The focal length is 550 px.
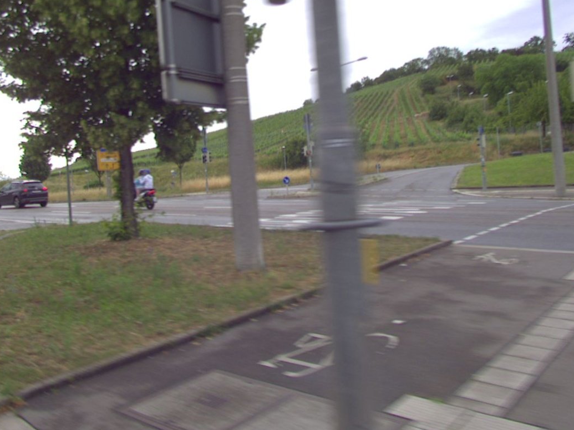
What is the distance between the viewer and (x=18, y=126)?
10.4m

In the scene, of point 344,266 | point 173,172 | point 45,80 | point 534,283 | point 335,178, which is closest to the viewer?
point 335,178

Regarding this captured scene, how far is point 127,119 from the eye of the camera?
8968mm

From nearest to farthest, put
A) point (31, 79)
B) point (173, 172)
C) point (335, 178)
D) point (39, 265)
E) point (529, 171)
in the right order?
point (335, 178) < point (39, 265) < point (31, 79) < point (529, 171) < point (173, 172)

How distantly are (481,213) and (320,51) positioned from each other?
13.2 m

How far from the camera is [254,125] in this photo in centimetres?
781

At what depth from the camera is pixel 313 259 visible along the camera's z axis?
25.9 feet

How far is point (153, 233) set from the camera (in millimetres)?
11160

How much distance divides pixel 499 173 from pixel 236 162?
1191 inches

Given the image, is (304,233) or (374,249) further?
(304,233)

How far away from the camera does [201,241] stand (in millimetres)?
10425

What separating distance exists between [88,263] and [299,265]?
3.28 meters

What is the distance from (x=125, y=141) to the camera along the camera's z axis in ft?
30.5

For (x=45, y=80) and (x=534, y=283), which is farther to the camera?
(x=45, y=80)

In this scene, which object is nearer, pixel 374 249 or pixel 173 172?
pixel 374 249

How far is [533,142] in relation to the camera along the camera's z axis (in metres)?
65.8

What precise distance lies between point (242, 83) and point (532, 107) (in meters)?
65.5

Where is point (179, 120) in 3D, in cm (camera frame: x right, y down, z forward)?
(-199, -169, 999)

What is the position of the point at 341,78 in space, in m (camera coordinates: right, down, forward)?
(0.23, -0.56, 2.32)

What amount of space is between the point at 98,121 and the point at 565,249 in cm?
831

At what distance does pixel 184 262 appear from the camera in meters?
8.36

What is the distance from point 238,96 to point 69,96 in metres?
4.31

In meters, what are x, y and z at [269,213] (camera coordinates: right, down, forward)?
(-0.57, -0.06, 17.66)
